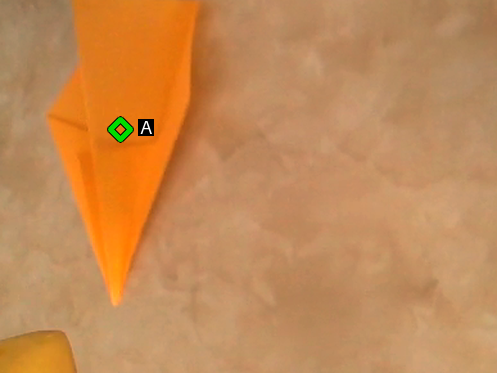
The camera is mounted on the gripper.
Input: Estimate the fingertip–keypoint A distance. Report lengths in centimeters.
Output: 25.9
